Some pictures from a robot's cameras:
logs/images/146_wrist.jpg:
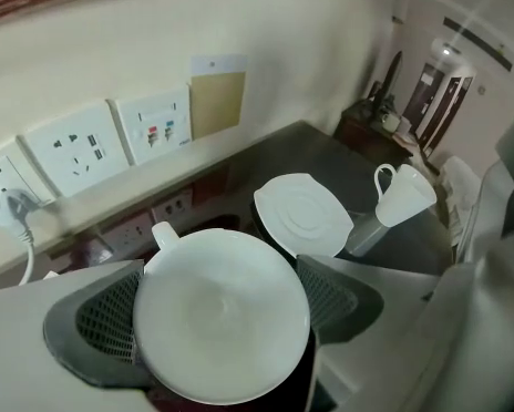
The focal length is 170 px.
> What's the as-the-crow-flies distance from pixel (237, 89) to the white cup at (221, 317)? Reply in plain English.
I'd say 280 mm.
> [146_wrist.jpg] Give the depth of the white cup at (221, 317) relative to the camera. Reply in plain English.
Maybe 88 mm.
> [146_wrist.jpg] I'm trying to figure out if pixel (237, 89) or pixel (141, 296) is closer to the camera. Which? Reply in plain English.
Pixel (141, 296) is the nearer one.
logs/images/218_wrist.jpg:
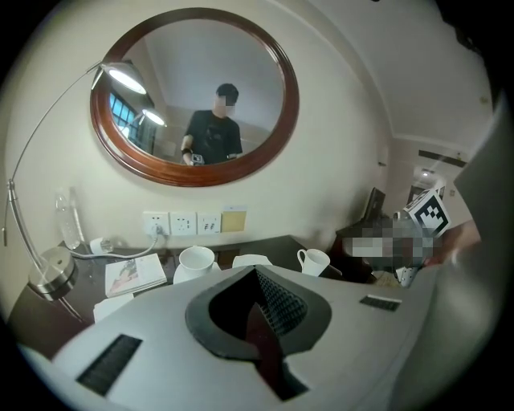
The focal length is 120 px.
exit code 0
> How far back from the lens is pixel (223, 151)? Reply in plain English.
Its depth is about 383 mm.
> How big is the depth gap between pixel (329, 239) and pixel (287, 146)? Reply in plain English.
Pixel (329, 239) is 507 mm farther back.
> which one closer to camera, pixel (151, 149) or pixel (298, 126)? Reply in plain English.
Going with pixel (151, 149).
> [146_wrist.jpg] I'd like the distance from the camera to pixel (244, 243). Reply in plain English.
Roughly 92 mm from the viewpoint.
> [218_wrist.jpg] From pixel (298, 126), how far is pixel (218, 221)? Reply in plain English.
559 mm or so.
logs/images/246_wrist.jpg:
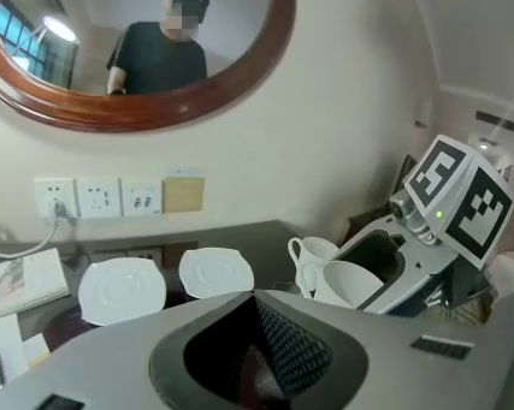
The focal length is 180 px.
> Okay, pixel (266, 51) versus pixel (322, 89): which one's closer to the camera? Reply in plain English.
Should be pixel (266, 51).
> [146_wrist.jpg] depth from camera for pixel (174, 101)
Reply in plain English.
154 mm.
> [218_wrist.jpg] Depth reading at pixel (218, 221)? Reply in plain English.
Depth: 460 mm.
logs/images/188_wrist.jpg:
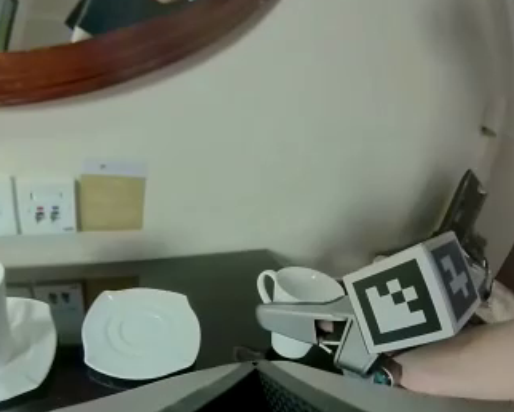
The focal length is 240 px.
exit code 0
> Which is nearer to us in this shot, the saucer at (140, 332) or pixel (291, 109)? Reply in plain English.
The saucer at (140, 332) is nearer.
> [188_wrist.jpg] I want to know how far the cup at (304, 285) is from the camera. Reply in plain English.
291 mm from the camera.
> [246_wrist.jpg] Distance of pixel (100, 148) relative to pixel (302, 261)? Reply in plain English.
I get 466 mm.
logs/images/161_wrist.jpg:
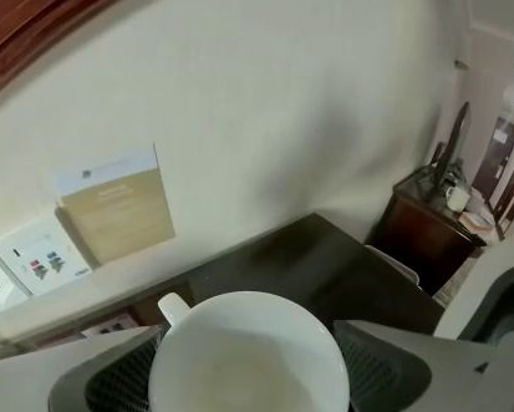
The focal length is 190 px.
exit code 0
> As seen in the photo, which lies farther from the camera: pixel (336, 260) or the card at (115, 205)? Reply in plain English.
Pixel (336, 260), it's more distant.
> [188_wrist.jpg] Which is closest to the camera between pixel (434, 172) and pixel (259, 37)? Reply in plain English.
Pixel (259, 37) is nearer the lens.
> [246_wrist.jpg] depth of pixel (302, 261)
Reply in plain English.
It's about 350 mm away.
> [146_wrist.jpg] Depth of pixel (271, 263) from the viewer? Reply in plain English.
92 mm from the camera.
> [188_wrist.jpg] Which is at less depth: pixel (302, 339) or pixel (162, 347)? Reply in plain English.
The closer one is pixel (302, 339).
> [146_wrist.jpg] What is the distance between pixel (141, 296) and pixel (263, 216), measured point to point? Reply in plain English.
It's about 179 mm.
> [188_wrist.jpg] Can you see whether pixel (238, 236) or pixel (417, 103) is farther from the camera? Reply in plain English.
Probably pixel (417, 103).
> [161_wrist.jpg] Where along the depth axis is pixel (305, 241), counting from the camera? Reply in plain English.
Estimated at 326 mm.
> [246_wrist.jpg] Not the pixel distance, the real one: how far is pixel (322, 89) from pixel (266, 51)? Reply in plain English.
Straight line: 276 mm.
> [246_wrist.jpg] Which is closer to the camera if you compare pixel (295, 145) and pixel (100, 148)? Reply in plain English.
Pixel (100, 148) is in front.
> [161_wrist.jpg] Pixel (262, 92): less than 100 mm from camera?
no
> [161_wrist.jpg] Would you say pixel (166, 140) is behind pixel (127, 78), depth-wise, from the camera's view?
yes
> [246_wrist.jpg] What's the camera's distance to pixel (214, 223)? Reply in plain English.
Close to 523 mm.
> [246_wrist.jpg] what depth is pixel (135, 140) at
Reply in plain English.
I'd say 321 mm.
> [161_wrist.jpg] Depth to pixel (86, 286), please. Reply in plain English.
169 mm or so.
